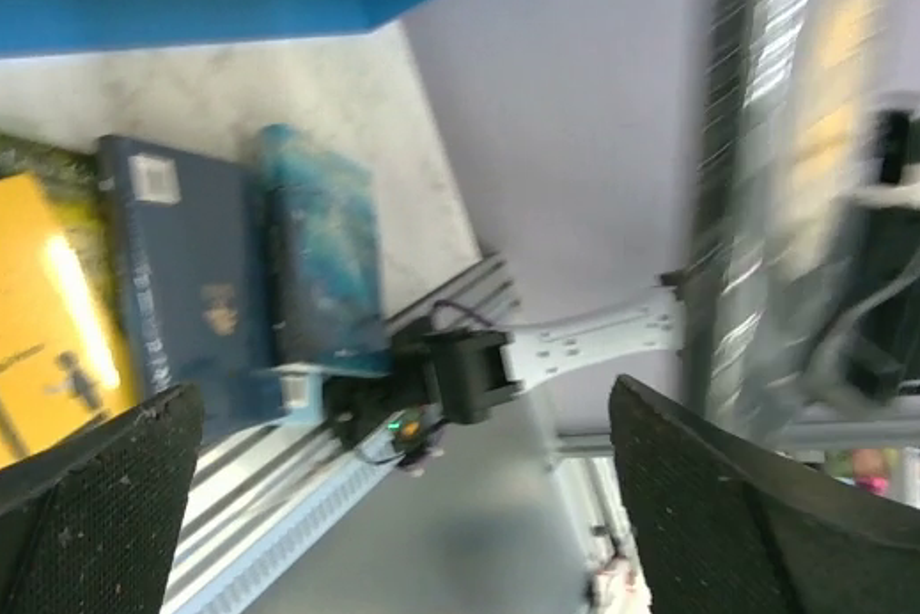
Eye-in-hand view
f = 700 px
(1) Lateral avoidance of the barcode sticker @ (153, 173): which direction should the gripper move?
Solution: right
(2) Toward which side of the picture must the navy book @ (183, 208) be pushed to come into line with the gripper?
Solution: right
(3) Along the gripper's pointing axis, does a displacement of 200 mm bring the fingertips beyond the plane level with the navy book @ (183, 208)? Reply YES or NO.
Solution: NO
